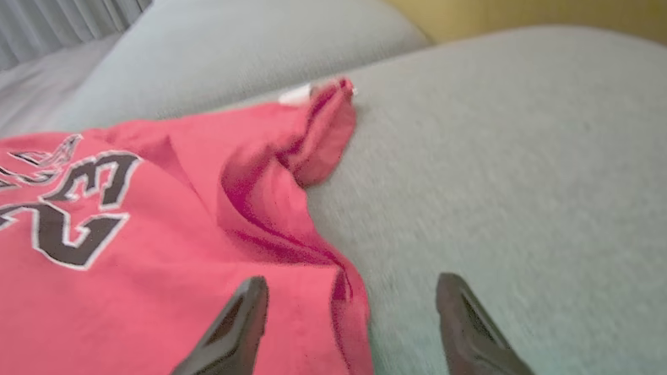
What is the distance between the camera and the garment seen at (56, 296)?
[A] 18.9 cm
[B] 31.5 cm
A

How much distance lies between the spot at (23, 85) and the garment seen at (56, 296), point to point?
[A] 305.7 cm
[B] 169.3 cm
A

Could you estimate how far the spot at (430, 249) is from the camera?
[A] 31.3 cm
[B] 17.9 cm
[C] 10.2 cm
B

What depth does the camera see the spot at (23, 85) at?
[A] 59.4 cm
[B] 262.2 cm
[C] 124.8 cm
B

What's the spatial distance between the spot at (147, 136) and the spot at (659, 260)?
[A] 16.4 cm
[B] 29.4 cm
[C] 94.1 cm
[D] 52.6 cm
B

Compute the depth of the spot at (498, 204) in camera coordinates.
[A] 42.4 cm
[B] 19.4 cm
B

Can you tell how far the spot at (659, 260) is from the camera?
[A] 9.9 cm
[B] 15.1 cm
B

From this vantage point, how far off is the spot at (147, 136)?
[A] 54.1 cm
[B] 29.3 cm
[C] 99.7 cm
B

